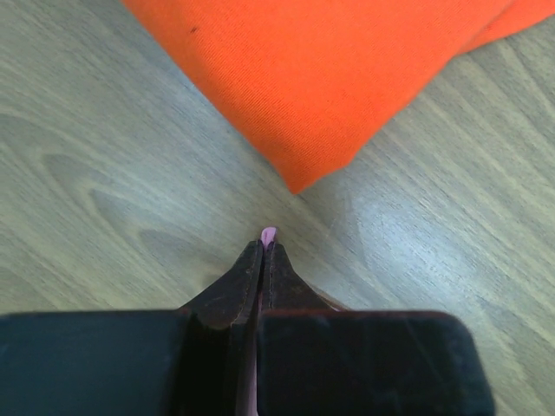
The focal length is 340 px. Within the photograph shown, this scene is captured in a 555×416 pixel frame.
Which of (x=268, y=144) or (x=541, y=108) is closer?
(x=268, y=144)

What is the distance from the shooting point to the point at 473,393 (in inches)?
1.16

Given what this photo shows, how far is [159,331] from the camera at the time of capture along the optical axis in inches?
1.30

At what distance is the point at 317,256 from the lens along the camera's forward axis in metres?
0.15

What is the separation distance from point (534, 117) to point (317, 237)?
102mm

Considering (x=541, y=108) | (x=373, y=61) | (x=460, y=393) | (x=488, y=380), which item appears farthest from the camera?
(x=488, y=380)

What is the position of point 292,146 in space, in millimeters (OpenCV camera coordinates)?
(4, -22, 109)

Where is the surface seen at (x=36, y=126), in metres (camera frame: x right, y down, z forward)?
(-0.102, -0.036, 0.141)

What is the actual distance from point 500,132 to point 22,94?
198mm

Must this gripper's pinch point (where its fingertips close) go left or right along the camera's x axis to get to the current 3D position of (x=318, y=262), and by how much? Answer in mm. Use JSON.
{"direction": "right", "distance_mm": 23}

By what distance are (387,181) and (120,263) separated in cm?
12.5

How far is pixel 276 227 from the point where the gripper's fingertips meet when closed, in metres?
0.01

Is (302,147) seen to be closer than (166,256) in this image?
Yes

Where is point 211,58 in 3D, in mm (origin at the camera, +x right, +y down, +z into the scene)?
(-21, -47, 102)

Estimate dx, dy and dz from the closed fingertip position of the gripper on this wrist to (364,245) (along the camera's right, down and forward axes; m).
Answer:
(0.044, -0.002, 0.002)

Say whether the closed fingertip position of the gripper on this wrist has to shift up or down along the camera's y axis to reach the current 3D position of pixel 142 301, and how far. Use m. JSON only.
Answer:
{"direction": "down", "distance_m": 0.025}

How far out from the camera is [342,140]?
0.354ft

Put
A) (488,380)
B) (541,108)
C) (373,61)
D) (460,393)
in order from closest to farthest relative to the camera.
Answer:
(460,393)
(373,61)
(541,108)
(488,380)

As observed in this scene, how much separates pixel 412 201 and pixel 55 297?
17.0 centimetres

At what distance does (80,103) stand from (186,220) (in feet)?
0.21

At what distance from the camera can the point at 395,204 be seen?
0.15 m

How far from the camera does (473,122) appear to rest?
5.47 inches

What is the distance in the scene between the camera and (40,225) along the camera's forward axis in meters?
0.15

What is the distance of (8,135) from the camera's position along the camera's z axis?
0.14m

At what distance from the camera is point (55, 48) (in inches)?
5.28

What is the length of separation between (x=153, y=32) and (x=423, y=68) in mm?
86

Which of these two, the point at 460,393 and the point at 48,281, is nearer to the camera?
the point at 460,393
